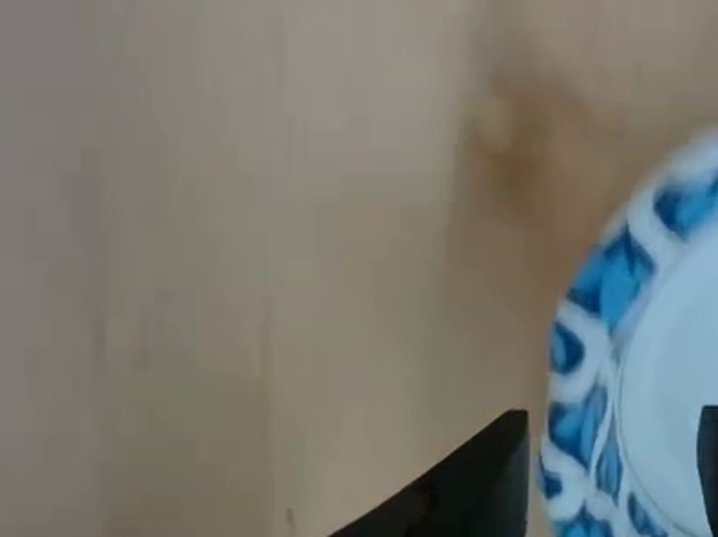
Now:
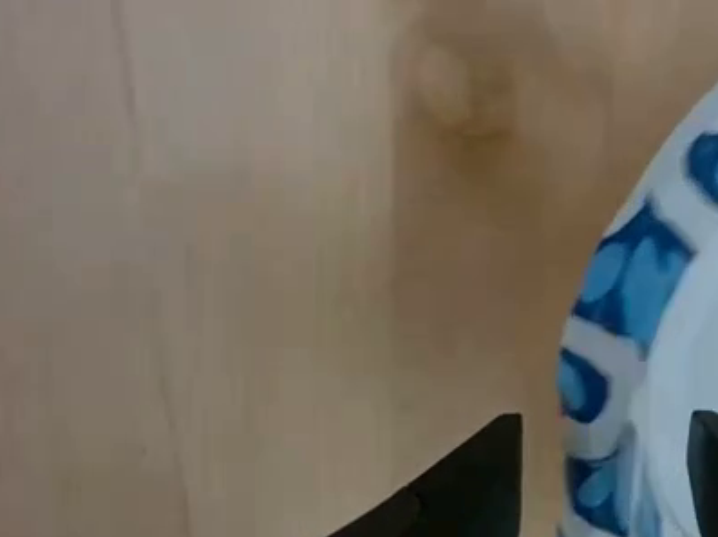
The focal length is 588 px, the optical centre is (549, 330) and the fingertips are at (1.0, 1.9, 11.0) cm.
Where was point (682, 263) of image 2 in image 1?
[645, 271]
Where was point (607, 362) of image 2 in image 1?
[584, 334]
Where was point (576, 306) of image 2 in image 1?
[568, 291]
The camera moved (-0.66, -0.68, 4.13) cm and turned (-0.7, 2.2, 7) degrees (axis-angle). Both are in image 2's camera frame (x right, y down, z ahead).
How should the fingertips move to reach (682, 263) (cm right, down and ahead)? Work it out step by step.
Match in image 1: (645, 271)
Lens distortion: small
Corrected for the turn = (645, 271) rotated by (0.7, -2.2, -7) degrees = (614, 254)
Parallax in x = 614 - 682 = -68 px
Pixels from centre = 614 - 549 = 65 px
Depth = (focal length · move right - pixels from centre · move ahead) / parallax = (588 · (-0.66) - 65 · 4.13) / (-68) = (-388.08 - 268.45) / (-68) = -656.53 / (-68) = 9.7 cm
Right of the camera = (x - centre x) · depth / focal length = (682 - 549) · 9.7 / 588 = 2.2 cm
Down from the camera = (y - centre y) · depth / focal length = (263 - 330) · 9.7 / 588 = -1.1 cm
Offset = (right, down, depth) - fingertips = (2.2, -1.1, 9.7) - (1.0, 1.9, 11.0) = (1.2, -3.0, -1.3) cm
Is that point where the fingertips would close? no
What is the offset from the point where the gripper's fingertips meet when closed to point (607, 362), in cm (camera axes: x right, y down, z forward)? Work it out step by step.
Match in image 1: (584, 334)
Lens distortion: small
Corrected for the turn = (584, 334) rotated by (0.7, -2.2, -7) degrees = (561, 324)
Parallax in x = 561 - 607 = -46 px
Pixels from centre = 561 - 549 = 12 px
Depth = (focal length · move right - pixels from centre · move ahead) / parallax = (588 · (-0.66) - 12 · 4.13) / (-46) = (-388.08 - 49.56) / (-46) = -437.64 / (-46) = 9.5 cm
Right of the camera = (x - centre x) · depth / focal length = (607 - 549) · 9.5 / 588 = 0.9 cm
Down from the camera = (y - centre y) · depth / focal length = (362 - 330) · 9.5 / 588 = 0.5 cm
Offset = (right, down, depth) - fingertips = (0.9, 0.5, 9.5) - (1.0, 1.9, 11.0) = (-0.1, -1.4, -1.5) cm
Is that point where the fingertips would close? no
